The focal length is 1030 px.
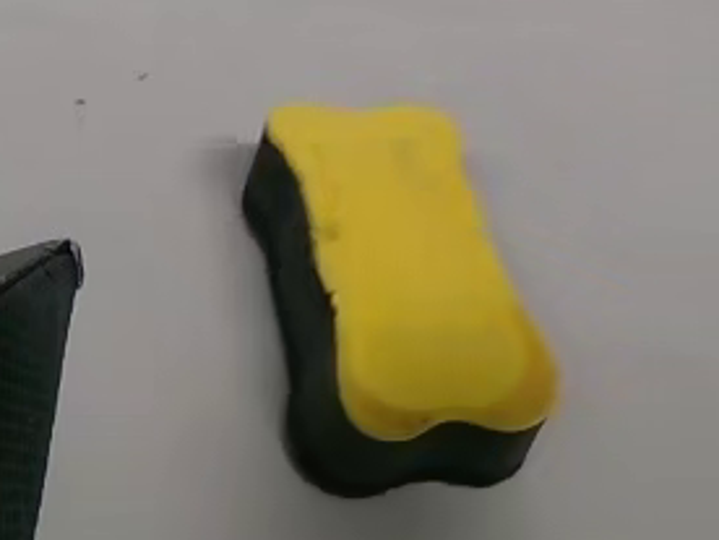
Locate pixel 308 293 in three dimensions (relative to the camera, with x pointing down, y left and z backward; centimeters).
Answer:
(0.3, 0.7, -14.3)

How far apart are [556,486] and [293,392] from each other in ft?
0.13

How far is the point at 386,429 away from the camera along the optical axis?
127mm

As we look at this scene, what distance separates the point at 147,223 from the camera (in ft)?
0.57

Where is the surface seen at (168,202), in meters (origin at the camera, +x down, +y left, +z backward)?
(-0.012, 0.033, -0.177)

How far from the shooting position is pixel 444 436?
0.428ft

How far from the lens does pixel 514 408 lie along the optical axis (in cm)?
13.1

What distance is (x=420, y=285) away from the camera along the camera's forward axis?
0.459 ft

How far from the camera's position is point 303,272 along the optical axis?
5.76 inches

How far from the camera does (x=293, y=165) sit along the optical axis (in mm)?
151

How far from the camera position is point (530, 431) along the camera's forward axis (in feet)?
0.43

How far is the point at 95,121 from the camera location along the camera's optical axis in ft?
0.60

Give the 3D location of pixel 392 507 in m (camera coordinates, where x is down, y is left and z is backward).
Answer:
(0.033, -0.004, -0.148)
